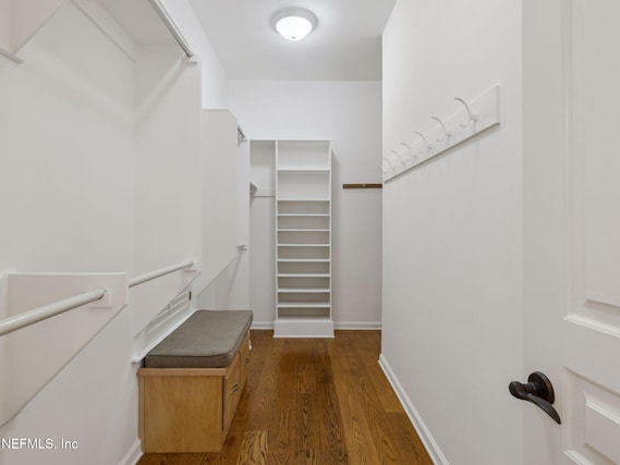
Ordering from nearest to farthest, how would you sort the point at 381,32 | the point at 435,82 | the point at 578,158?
the point at 578,158 → the point at 435,82 → the point at 381,32

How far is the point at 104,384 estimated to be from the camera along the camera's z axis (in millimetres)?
1375

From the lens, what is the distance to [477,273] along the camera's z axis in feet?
4.15

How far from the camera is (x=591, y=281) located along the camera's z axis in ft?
1.95

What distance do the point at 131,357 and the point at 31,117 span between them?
1.18 metres

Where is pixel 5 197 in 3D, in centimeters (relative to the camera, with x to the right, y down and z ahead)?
(-90, -10, 93)

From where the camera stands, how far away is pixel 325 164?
3.88 metres

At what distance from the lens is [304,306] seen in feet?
11.9

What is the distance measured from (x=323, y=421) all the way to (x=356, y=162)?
283cm

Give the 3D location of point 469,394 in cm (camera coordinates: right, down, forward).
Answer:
(66, 68, 133)

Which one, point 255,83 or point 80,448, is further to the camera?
point 255,83

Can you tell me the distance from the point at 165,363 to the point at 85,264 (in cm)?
72

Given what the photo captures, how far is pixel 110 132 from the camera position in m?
1.43

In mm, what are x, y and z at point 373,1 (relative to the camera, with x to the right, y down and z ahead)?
(492, -1799, 2487)

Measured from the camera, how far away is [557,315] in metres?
0.67

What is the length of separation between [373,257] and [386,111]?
1.80m

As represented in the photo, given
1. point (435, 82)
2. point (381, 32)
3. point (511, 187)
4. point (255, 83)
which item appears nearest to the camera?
point (511, 187)

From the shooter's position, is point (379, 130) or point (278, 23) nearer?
point (278, 23)

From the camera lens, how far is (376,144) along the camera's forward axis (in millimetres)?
3903

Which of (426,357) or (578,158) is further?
(426,357)

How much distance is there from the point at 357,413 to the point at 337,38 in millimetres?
3131

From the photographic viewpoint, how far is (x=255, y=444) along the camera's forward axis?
1.79m

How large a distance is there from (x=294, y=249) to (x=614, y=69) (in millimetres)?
3424
